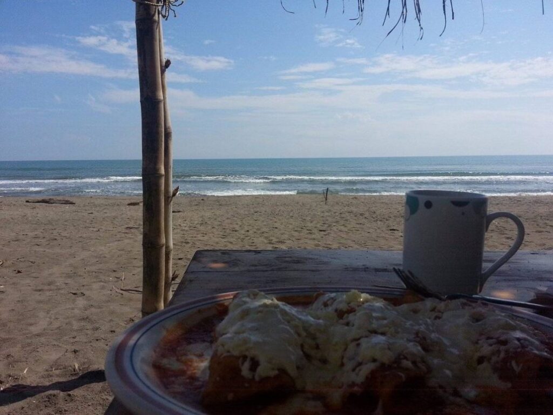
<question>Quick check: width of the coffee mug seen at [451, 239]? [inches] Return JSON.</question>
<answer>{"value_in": 3.8}</answer>
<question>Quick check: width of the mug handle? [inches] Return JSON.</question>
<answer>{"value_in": 1.5}</answer>
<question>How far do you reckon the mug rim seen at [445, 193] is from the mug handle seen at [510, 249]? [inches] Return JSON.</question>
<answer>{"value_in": 3.6}</answer>
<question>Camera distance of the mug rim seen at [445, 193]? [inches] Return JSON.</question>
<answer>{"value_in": 23.6}</answer>
